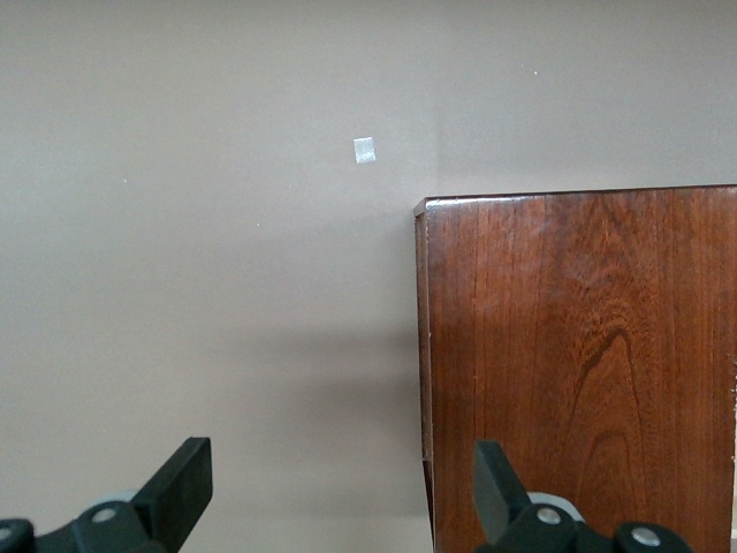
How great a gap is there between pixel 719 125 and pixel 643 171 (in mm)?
102

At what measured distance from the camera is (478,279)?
0.363m

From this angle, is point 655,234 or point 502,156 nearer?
point 655,234

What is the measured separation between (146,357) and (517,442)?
0.481 metres

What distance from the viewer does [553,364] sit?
0.369m

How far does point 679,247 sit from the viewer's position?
1.166ft

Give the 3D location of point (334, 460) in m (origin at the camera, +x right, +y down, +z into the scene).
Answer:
(-0.051, 0.242, 0.603)

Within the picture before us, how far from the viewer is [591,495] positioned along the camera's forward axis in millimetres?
383

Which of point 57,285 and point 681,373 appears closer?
point 681,373

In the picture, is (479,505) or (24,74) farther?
(24,74)

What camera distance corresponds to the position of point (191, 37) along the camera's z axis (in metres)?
0.545

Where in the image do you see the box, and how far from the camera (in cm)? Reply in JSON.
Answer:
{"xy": [576, 369], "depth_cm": 36.9}

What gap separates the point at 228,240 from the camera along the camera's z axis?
57.4 centimetres

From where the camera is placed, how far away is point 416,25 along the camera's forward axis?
535mm

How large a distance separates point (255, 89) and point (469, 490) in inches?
19.89

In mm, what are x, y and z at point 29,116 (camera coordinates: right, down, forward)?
(-437, -210, 564)

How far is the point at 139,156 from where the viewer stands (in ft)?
1.853

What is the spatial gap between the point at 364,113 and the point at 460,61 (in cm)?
13.1
